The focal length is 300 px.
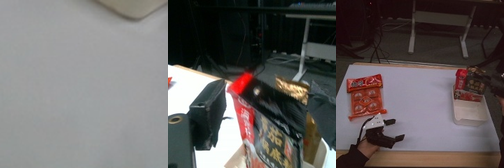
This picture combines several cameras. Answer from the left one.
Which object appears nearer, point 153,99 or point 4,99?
point 4,99

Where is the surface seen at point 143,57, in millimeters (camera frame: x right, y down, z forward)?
(61, -27, 308)

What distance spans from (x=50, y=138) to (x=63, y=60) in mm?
89

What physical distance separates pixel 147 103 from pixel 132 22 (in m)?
0.139

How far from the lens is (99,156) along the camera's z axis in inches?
7.81

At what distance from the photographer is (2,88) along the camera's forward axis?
8.67 inches

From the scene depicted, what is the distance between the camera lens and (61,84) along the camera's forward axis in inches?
9.53

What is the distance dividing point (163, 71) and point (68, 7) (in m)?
0.130

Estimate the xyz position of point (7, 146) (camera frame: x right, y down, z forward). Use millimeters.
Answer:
(-47, 38, 184)

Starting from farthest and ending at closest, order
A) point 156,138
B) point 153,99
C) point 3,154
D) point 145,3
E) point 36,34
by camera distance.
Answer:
1. point 145,3
2. point 36,34
3. point 153,99
4. point 156,138
5. point 3,154

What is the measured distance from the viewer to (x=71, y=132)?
0.207 m

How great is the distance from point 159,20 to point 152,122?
19.3cm

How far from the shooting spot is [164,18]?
0.394 meters

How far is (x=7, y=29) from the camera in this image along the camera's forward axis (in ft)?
0.914

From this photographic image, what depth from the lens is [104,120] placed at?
0.225 m

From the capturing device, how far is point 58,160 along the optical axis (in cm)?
18.7

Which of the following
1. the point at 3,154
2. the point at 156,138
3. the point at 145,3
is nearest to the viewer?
the point at 3,154

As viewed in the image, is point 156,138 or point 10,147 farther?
point 156,138

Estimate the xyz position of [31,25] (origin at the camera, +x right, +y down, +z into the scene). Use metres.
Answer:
(-0.052, -0.057, 0.295)

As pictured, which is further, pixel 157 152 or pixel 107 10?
pixel 107 10

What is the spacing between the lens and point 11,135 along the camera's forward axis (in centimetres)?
19.1

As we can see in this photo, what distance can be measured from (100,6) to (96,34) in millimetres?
69

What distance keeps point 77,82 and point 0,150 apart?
91 mm
